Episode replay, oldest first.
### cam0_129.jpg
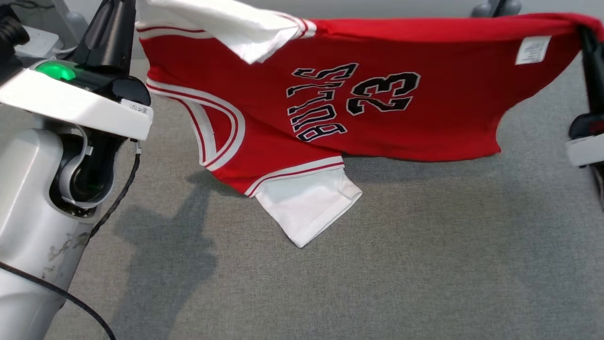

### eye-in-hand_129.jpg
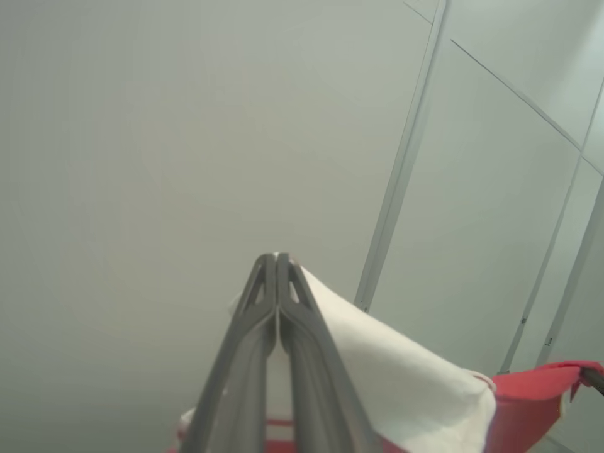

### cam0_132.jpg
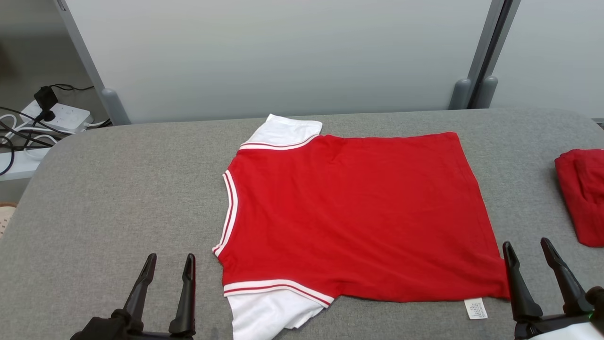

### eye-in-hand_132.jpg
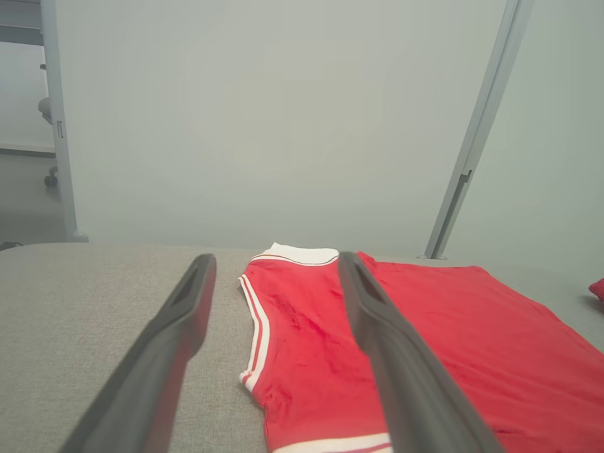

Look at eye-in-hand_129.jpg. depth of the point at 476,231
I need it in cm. Roughly 104.5 centimetres
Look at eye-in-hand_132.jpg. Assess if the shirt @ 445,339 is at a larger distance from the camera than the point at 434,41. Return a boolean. False
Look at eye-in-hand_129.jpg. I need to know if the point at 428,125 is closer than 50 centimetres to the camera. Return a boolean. False
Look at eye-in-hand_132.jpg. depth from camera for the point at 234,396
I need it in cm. Roughly 23.5 centimetres
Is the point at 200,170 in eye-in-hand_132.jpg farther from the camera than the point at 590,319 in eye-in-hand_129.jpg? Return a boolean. False
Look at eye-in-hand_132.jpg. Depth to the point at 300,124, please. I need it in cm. Roughly 73.1 centimetres
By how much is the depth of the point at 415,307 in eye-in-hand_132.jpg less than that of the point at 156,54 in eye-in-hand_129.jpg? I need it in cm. 9.1 centimetres
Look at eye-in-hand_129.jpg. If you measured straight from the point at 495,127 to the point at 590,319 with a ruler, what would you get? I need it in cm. Roughly 82.4 centimetres
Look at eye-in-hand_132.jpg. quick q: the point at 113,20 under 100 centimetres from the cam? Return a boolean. True
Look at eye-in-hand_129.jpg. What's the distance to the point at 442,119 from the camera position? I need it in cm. Roughly 85.4 centimetres
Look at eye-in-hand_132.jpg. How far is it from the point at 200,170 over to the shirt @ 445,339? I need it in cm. Roughly 61.1 centimetres
